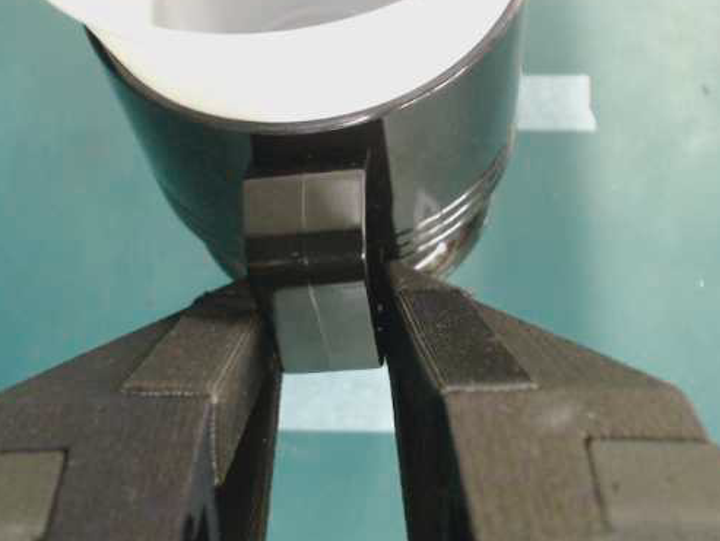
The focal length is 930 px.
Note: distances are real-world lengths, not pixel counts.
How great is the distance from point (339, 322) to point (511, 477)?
56 mm

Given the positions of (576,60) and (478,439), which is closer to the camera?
(478,439)

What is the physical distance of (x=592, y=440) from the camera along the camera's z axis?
8.0 centimetres

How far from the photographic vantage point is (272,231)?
12.2 cm

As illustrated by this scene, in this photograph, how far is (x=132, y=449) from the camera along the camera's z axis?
0.264 ft

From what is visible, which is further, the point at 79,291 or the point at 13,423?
the point at 79,291

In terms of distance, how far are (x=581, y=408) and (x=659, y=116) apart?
20.6 centimetres

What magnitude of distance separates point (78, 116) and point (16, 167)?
0.023 metres

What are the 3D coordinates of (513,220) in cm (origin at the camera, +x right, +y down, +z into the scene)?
(4.3, -1.4, 26.2)

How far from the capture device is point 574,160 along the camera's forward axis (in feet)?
0.876

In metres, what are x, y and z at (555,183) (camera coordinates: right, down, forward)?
(0.056, -0.025, 0.265)

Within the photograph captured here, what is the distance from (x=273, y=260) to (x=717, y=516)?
66 millimetres

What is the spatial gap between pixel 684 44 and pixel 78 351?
199 millimetres

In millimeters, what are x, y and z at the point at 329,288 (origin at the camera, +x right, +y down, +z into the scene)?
(-4, 2, 124)

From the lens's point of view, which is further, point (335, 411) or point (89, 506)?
point (335, 411)

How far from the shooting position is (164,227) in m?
0.263

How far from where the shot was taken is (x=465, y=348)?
4.01 inches

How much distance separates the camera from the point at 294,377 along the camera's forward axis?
0.250 meters

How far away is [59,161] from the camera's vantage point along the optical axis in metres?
0.270

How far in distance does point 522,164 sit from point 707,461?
0.197 m

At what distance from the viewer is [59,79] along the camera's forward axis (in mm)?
278
